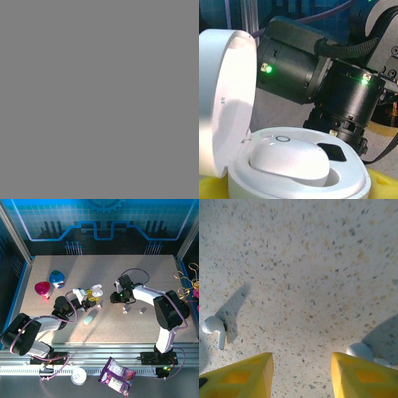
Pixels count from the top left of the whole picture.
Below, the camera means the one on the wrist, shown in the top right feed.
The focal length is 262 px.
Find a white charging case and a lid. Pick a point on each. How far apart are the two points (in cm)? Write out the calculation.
White charging case: at (295, 198), depth ≈ 6.4 cm
Lid: at (211, 106), depth ≈ 6.3 cm
Difference in the image plane ≈ 3.0 cm
Depth difference = 6.4 - 6.3 = 0.1 cm
Total distance = sqrt(difference in the image plane^2 + depth difference^2) = sqrt(3.0^2 + 0.1^2) = 3.0 cm
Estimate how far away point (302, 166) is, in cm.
7.2
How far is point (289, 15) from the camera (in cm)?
78.7
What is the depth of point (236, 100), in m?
0.093
